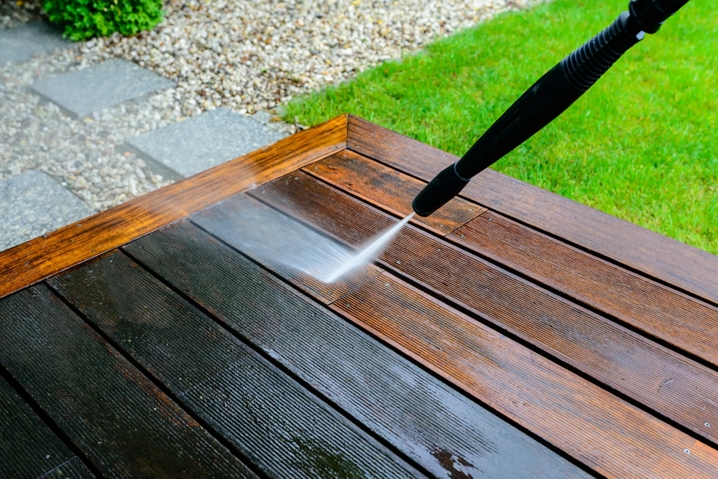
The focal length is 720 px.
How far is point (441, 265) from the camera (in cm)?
148.0
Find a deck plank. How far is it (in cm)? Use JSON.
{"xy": [389, 190], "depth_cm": 169.4}
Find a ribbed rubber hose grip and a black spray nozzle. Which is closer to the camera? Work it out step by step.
Ribbed rubber hose grip: at (598, 54), depth ~ 97.6 cm
Black spray nozzle: at (439, 191), depth ~ 123.1 cm
Comparison: 97.6 < 123.1
Closer: ribbed rubber hose grip
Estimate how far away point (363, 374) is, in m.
1.263
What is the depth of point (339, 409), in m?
1.212
